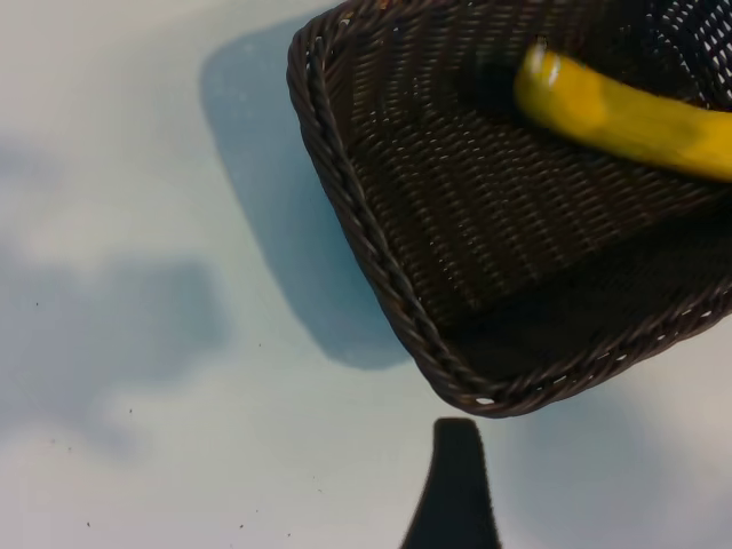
Operator: What's the camera depth reading for the banana at (623, 114)?
Robot: Approximately 0.364 metres
Operator: How far do you reckon the banana at (623, 114) is from pixel (710, 301)?
Robot: Approximately 0.146 metres
Operator: If I'm looking through this camera, how far away is pixel (295, 129)?
Robot: Approximately 0.367 metres
Operator: Distance from camera to pixel (277, 93): does it exceed 0.2 metres? Answer yes or no.
Robot: Yes
Operator: For pixel (573, 376) and pixel (593, 317), which is farther from the camera?
Robot: Pixel (593, 317)
Operator: How far off is pixel (277, 93) from pixel (295, 129)?
Robot: Approximately 0.027 metres
Operator: Pixel (710, 301) and pixel (323, 246): which is further from the camera?
Robot: Pixel (323, 246)
